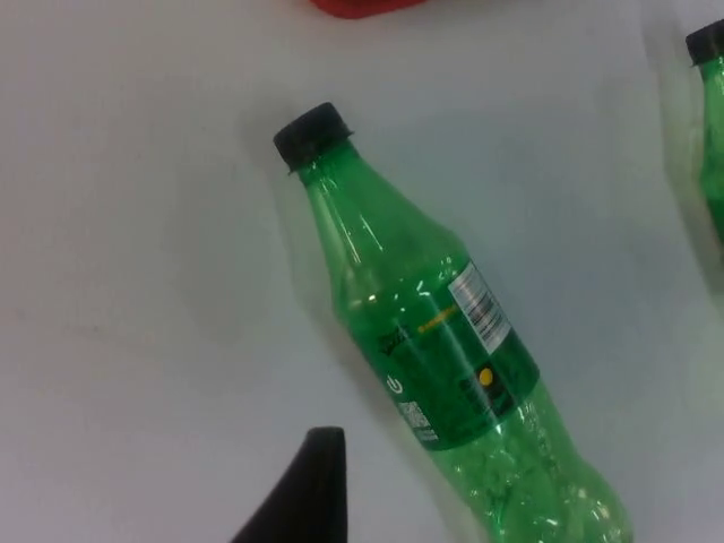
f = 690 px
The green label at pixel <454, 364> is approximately fifty-seven millimetres in width.
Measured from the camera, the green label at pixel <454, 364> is two hundred seventy-one millimetres away.
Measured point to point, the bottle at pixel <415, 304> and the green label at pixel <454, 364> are twenty-eight millimetres apart.
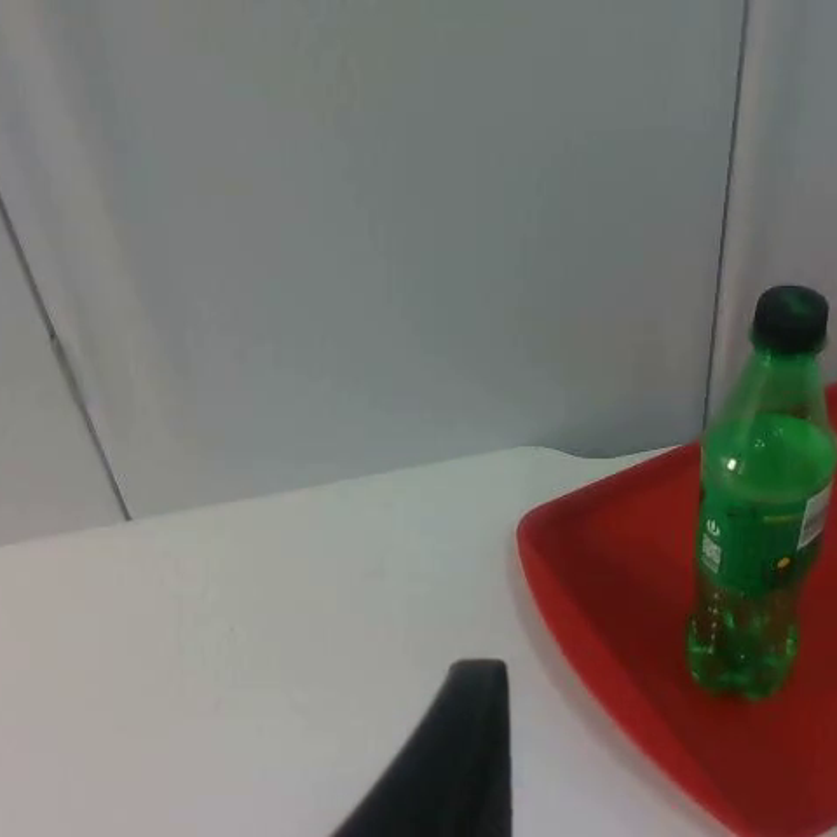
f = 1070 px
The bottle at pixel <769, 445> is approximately fifty-seven millimetres in width.
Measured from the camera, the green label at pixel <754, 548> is four hundred ninety millimetres away.
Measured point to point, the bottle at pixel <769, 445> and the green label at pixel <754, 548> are fifty-five millimetres apart.
